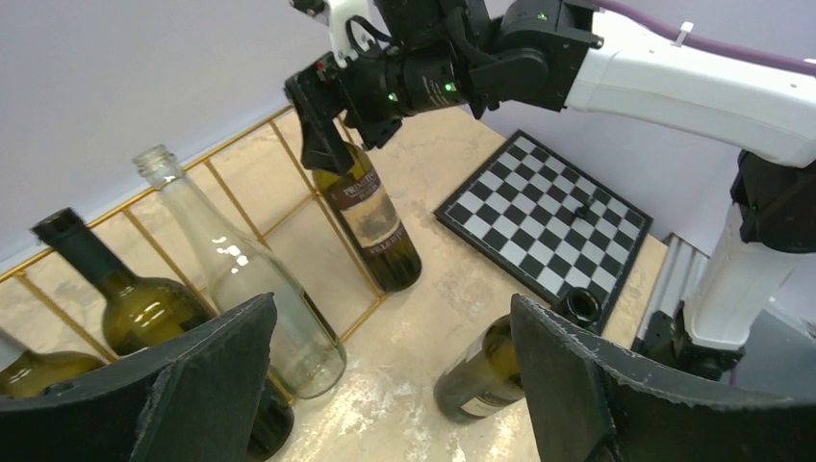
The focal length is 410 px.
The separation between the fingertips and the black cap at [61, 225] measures 29.9 centimetres.
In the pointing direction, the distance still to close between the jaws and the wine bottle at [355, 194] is 27.7 centimetres.
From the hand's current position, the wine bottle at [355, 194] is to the left.
